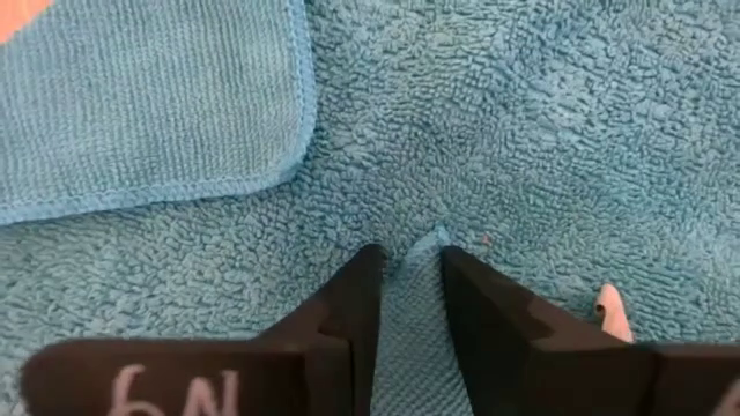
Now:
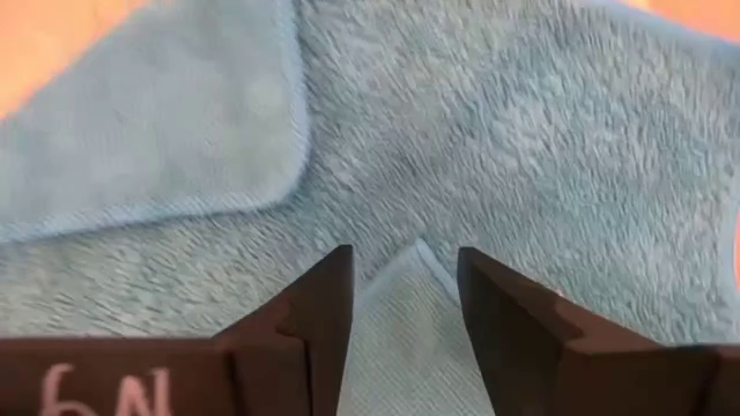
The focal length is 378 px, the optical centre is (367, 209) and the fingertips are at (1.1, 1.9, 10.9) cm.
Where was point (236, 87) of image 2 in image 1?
[230, 48]
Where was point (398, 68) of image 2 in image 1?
[416, 28]
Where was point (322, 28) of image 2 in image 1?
out of view
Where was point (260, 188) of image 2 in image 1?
[259, 171]
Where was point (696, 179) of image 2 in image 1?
out of view
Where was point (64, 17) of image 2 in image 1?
out of view
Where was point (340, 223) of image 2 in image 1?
[351, 207]
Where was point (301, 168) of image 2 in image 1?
[307, 144]
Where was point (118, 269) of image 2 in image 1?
[88, 268]
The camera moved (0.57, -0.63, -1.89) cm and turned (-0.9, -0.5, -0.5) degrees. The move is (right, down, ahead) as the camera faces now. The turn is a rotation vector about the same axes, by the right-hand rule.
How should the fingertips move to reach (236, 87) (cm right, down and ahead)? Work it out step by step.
Same point in image 1: (230, 48)
Lens distortion: small
With the camera's turn undone = (230, 48) rotated by (0.9, 0.5, 0.5) degrees = (234, 40)
Shift in y = 40 - 87 = -47 px
Pixels from centre = 40 - 209 = -169 px
Depth = (focal length · move down - pixels from centre · move ahead) / shift = (378 · (-0.63) - (-169) · (-1.89)) / (-47) = (-238.14 - 319.41) / (-47) = -557.55 / (-47) = 11.9 cm
Right of the camera = (x - centre x) · depth / focal length = (236 - 367) · 11.9 / 378 = -4.1 cm
Down from the camera = (y - centre y) · depth / focal length = (87 - 209) · 11.9 / 378 = -3.8 cm
From the fingertips = (right, down, depth) - fingertips = (-4.1, -3.8, 11.9) - (1.1, 1.9, 10.9) = (-5.2, -5.7, 1.0) cm
Between the fingers? no
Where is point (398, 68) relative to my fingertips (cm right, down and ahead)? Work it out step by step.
Same point in image 1: (416, 28)
Lens distortion: small
With the camera's turn undone = (416, 28) rotated by (0.9, 0.5, 0.5) degrees = (421, 21)
Shift in y = 21 - 68 = -47 px
Pixels from centre = 21 - 209 = -188 px
Depth = (focal length · move down - pixels from centre · move ahead) / shift = (378 · (-0.63) - (-188) · (-1.89)) / (-47) = (-238.14 - 355.32) / (-47) = -593.46 / (-47) = 12.6 cm
Right of the camera = (x - centre x) · depth / focal length = (398 - 367) · 12.6 / 378 = 1.0 cm
Down from the camera = (y - centre y) · depth / focal length = (68 - 209) · 12.6 / 378 = -4.7 cm
From the fingertips = (right, down, depth) - fingertips = (1.0, -4.7, 12.6) - (1.1, 1.9, 10.9) = (-0.1, -6.6, 1.7) cm
Between the fingers? no
